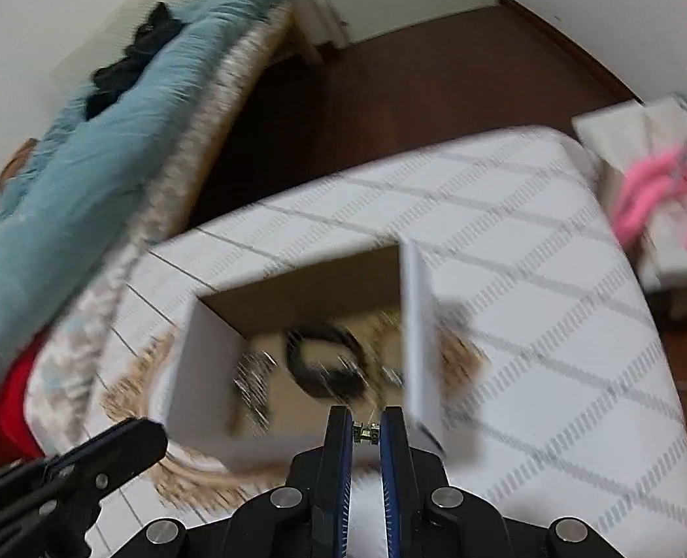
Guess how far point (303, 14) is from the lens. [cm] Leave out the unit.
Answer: 179.5
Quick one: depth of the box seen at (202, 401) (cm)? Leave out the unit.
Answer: 27.6
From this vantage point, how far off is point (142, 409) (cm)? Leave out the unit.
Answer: 35.2
